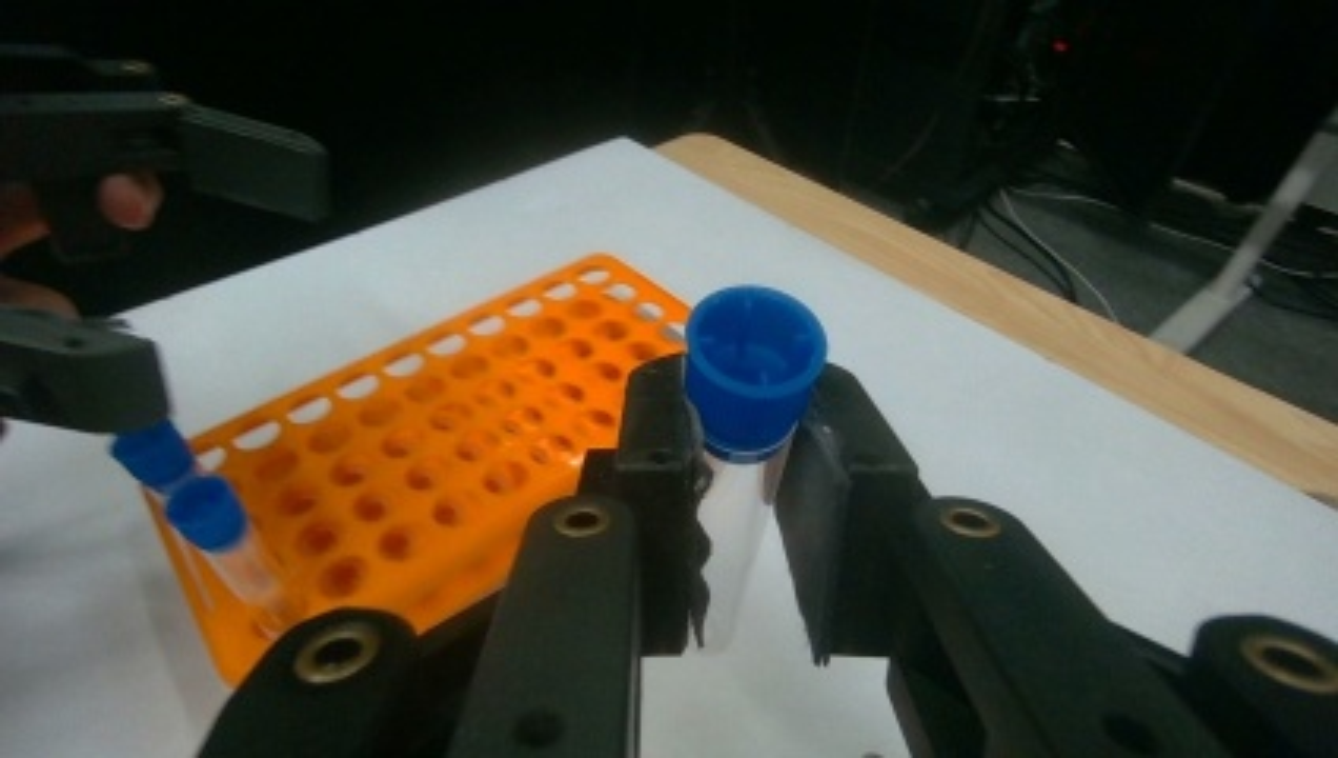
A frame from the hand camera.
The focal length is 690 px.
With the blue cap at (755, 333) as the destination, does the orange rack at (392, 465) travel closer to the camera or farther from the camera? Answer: closer
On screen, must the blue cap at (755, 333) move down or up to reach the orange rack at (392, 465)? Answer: down
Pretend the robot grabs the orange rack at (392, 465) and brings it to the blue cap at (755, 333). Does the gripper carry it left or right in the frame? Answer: right
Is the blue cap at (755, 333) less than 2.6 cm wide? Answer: yep
